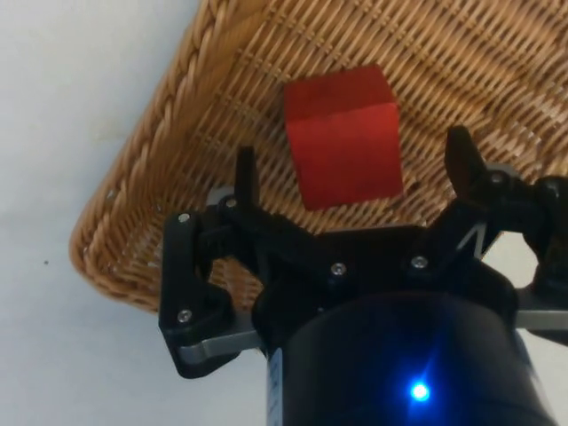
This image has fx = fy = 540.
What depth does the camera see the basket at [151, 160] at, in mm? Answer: Around 255 mm.
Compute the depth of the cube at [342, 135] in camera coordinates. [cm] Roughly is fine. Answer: Around 24 cm.
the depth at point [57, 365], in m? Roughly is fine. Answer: Around 0.43 m.
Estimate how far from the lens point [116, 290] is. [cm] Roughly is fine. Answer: Around 29 cm.
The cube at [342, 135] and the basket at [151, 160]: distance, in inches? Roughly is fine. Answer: Around 4 in.
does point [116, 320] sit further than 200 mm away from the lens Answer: Yes.
